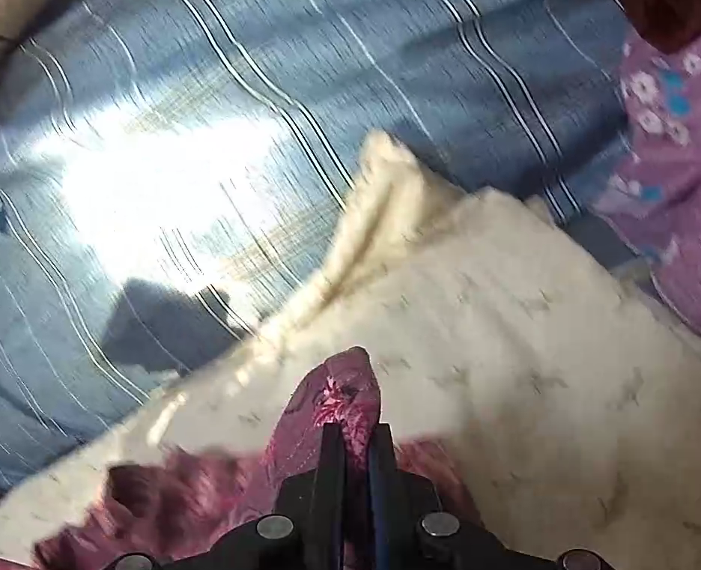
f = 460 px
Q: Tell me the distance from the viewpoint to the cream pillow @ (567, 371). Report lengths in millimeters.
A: 213
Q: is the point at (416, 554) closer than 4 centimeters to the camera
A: no
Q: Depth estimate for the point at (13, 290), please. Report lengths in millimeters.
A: 434
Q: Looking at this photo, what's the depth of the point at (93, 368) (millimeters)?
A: 462
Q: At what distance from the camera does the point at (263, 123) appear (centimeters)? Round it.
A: 37
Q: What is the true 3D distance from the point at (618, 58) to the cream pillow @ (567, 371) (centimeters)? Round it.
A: 29
